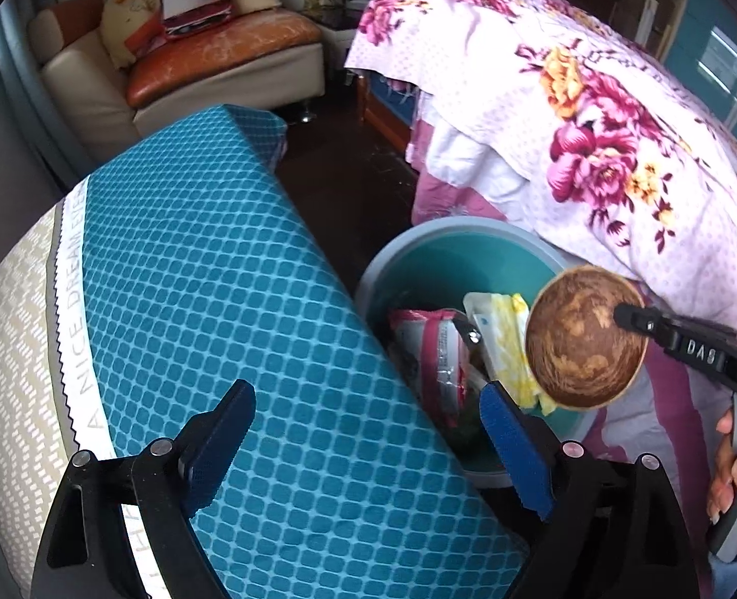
distance from camera to the round grey bin near (455,224): 277 mm
camera-nearest of point (334,258) and the pink snack wrapper near (425,348): the pink snack wrapper near (425,348)
the floral pink blanket near (602,125) distance from lens: 221 mm
the yellow-white wrapper near (506,328) depth: 304 mm
point (184,220) z distance from camera: 209 mm
the sofa near (197,75) range from camera: 629 mm
